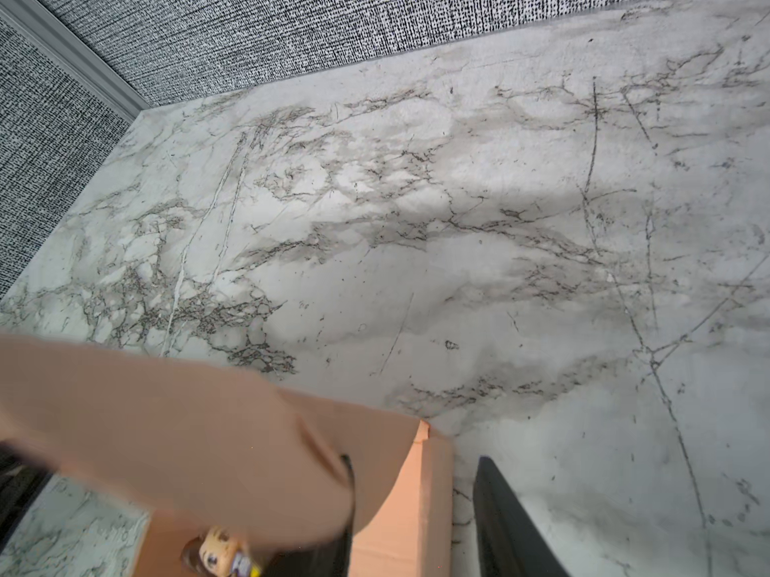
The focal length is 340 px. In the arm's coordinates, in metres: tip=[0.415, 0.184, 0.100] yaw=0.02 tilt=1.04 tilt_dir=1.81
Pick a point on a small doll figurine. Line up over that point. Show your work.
Small doll figurine: pixel (214, 554)
Where the gripper would land: (482, 490)
Error right in the picture ≈ -0.147 m
Error up in the picture ≈ -0.028 m
Picture right, in the arm's axes = (cos(yaw), sin(yaw)) = (cos(0.02), sin(0.02)) = (1.000, 0.020)
Picture up, in the arm's axes = (-sin(yaw), cos(yaw)) = (-0.020, 1.000)
Move = error right × picture right + error up × picture up = -0.147 × (1.000, 0.020) + (-0.028) × (-0.020, 1.000) = (-0.146, -0.031) m
Goal = tip + move = (0.415, 0.184) + (-0.146, -0.031) = (0.269, 0.153) m
Distance to move = √((-0.146)² + (-0.031)²) = 0.149 m
Lined up before the move (within 0.02 m)? 0.149 ≥ 0.02, so no
